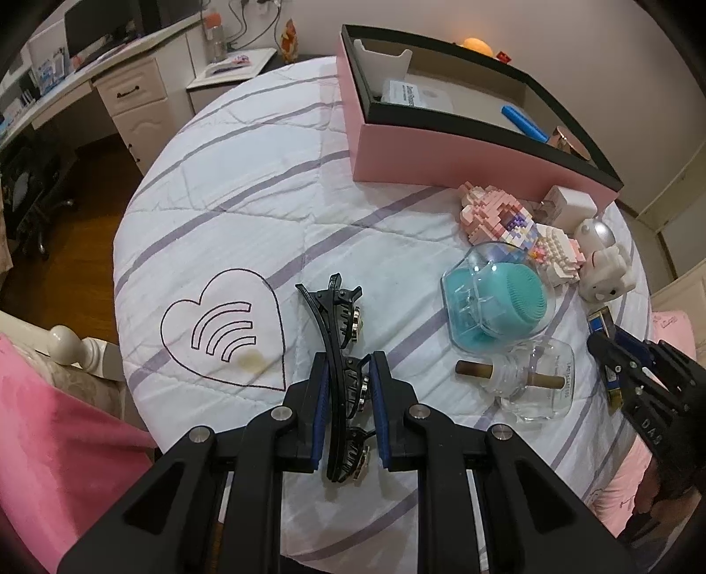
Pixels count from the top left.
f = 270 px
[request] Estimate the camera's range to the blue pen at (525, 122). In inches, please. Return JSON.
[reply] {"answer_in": 8.9}
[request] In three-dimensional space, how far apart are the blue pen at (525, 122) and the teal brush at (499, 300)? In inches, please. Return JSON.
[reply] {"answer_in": 10.6}
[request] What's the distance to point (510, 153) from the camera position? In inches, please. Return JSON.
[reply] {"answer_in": 5.6}
